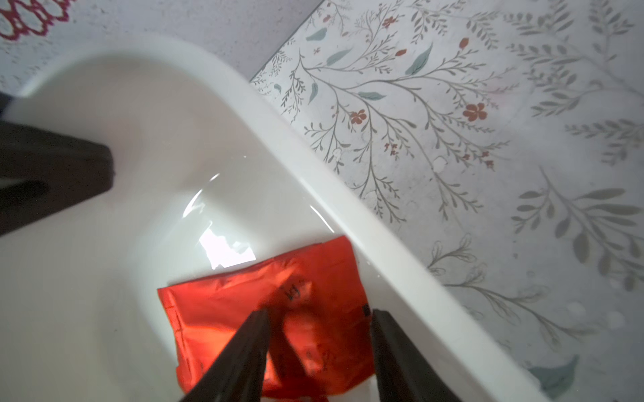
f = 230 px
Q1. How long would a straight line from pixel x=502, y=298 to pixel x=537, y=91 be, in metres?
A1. 0.125 metres.

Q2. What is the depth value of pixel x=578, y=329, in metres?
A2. 0.104 metres.

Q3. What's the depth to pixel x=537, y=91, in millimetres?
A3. 145 millimetres.

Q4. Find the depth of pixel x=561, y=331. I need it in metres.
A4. 0.106 metres.

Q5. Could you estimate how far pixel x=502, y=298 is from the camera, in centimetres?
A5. 12.0 centimetres.

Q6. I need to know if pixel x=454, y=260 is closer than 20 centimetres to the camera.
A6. Yes.

